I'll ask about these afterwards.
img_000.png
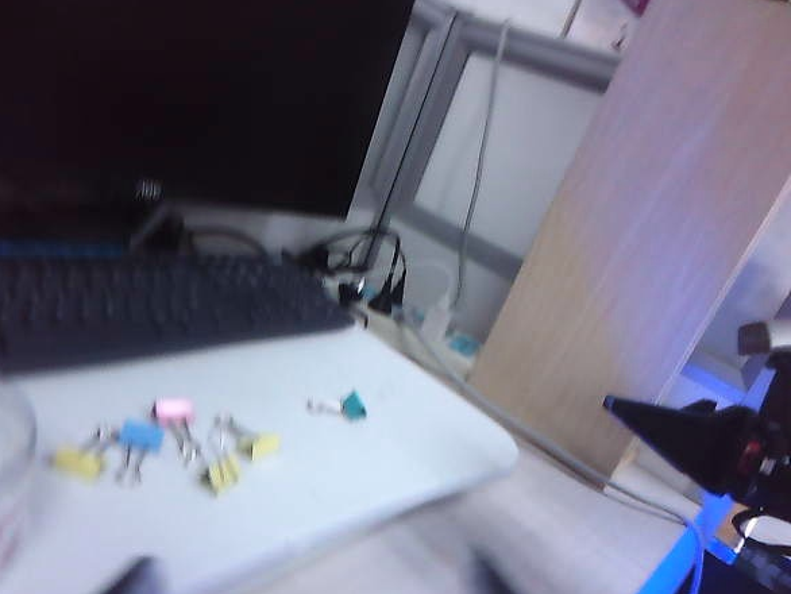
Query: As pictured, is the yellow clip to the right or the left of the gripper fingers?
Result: Left
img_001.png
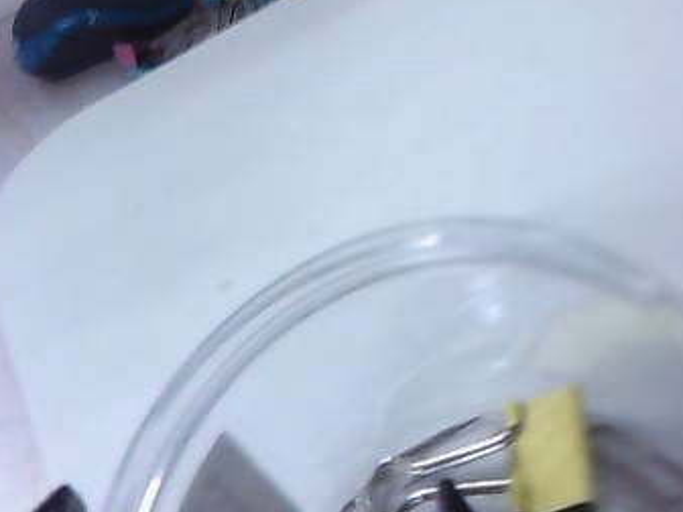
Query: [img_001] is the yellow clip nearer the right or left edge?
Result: Right
